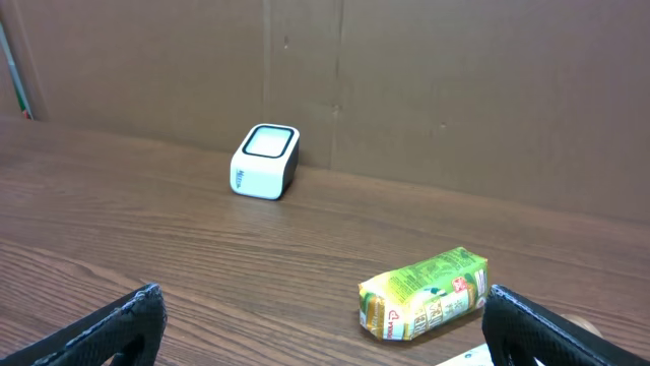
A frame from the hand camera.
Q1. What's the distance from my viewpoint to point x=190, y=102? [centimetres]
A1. 70.5 cm

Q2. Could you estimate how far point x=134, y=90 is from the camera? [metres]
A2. 0.739 m

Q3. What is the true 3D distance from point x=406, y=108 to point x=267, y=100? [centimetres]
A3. 26.8 cm

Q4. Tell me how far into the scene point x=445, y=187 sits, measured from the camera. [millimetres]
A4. 609 mm

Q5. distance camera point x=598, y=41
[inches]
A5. 18.0 in

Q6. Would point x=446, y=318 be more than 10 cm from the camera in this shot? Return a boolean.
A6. true

